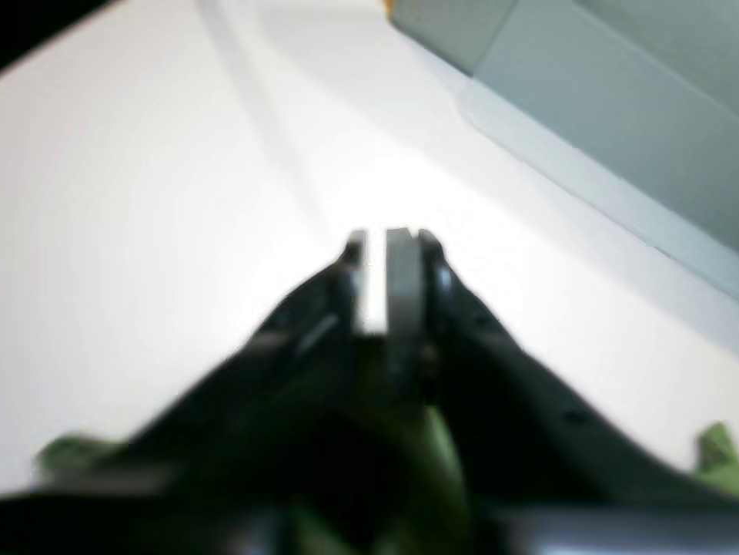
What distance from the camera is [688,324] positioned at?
1.049 ft

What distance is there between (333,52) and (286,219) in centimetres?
17.9

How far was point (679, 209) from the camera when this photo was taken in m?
0.38

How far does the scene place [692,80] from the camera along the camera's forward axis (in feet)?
1.01

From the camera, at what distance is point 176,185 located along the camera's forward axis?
0.857 ft

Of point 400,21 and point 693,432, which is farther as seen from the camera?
point 400,21

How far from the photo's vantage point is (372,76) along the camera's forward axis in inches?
13.96

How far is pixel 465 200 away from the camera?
31.8 centimetres

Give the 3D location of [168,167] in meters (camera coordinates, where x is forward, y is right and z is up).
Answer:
(0.266, -0.125, 0.069)

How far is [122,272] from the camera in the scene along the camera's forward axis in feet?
0.75

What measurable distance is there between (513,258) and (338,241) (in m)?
0.13

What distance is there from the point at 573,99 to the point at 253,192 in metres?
0.28

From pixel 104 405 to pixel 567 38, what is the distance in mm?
400

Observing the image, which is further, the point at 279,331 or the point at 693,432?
the point at 693,432

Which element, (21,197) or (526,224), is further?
(526,224)

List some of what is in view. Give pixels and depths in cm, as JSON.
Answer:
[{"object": "t-shirt", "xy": [724, 457], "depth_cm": 26.4}, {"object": "bright table", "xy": [75, 232], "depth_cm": 23.2}]

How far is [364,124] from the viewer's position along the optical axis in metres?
0.33

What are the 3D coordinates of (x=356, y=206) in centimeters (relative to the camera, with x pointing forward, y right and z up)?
(28.8, -0.9, 4.8)
